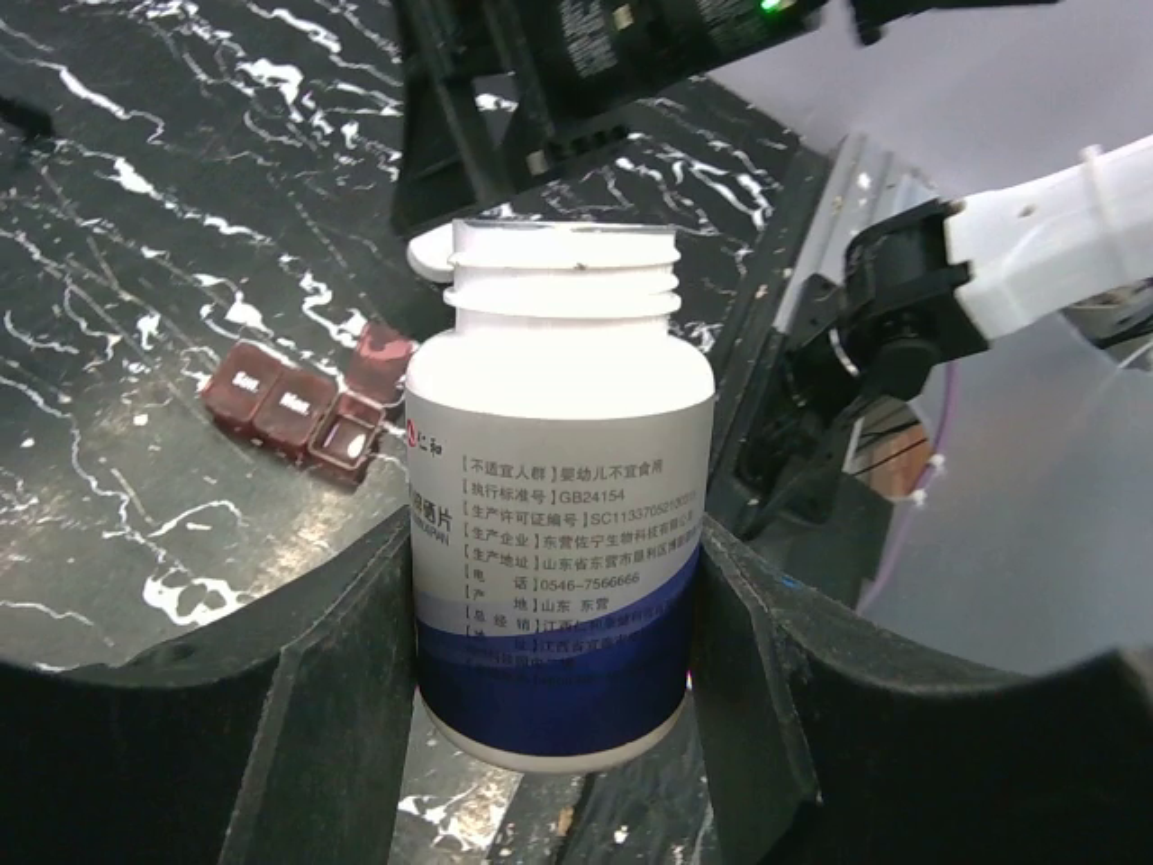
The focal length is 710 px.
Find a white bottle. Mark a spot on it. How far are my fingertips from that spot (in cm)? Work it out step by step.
Where the fingertips would meet: at (554, 524), depth ≈ 14.9 cm
White bottle: at (562, 413), depth ≈ 9.4 cm
Forward = object depth - fingertip depth = 9.4 - 14.9 = -5.5 cm
Right of the fingertips ≈ 0.2 cm
Down from the fingertips ≈ -2.1 cm
Straight-line distance = √(forward² + right² + down²) = √((-5.5)² + 0.2² + (-2.1)²) = 5.9 cm
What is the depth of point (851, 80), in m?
0.605
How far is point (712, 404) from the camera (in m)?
0.110
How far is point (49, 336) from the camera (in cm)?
36.0
